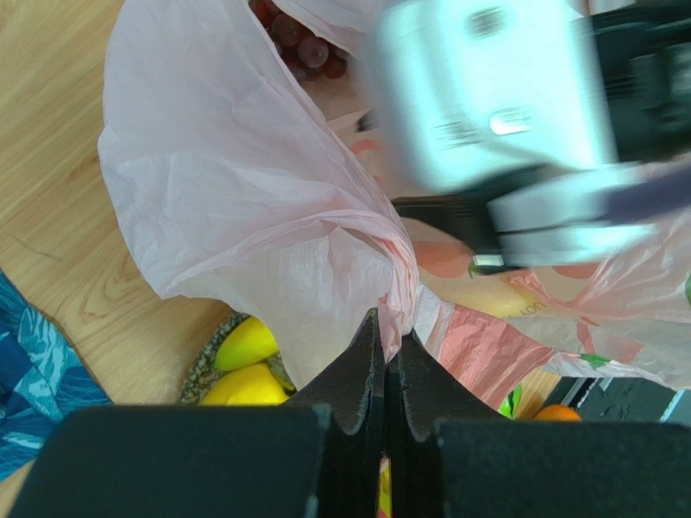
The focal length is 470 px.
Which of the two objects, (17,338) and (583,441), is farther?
(17,338)

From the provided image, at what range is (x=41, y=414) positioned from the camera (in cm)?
32.5

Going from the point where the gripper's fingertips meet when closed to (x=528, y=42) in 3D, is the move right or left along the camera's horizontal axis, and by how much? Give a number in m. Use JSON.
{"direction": "right", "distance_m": 0.024}

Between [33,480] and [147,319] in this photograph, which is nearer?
[33,480]

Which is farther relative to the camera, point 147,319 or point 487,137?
point 147,319

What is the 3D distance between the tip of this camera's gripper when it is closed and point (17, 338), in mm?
275

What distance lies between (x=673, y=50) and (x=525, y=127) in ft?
0.24

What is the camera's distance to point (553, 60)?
0.308 feet

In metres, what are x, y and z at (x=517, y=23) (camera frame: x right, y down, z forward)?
(0.035, -0.048, 0.092)

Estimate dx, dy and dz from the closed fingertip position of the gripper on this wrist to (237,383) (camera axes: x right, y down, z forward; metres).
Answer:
(-0.083, 0.061, 0.163)

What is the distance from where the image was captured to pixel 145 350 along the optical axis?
0.35 metres

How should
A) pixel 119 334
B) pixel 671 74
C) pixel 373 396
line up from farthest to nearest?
1. pixel 119 334
2. pixel 671 74
3. pixel 373 396

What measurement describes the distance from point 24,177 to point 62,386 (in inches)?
5.54

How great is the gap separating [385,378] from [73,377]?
30.7cm

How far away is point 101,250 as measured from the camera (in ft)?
1.11

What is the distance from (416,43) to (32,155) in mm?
315

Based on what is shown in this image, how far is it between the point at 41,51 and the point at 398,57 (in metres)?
0.32

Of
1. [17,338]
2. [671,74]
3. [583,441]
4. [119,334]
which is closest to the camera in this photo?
[583,441]

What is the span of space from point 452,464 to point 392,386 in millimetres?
60

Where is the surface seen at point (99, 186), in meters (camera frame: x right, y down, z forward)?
(-0.167, -0.050, 0.336)

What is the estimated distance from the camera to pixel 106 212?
339 millimetres

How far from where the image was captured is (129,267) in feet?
1.13

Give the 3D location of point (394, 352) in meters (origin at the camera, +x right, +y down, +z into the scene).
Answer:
(0.012, 0.022, 0.109)

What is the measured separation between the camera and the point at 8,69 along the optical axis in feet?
1.04

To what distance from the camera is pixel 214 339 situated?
344 millimetres

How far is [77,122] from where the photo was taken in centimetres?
33.1

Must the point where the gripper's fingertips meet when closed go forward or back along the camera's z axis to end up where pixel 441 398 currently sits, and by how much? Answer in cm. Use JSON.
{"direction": "back", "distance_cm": 6.8}
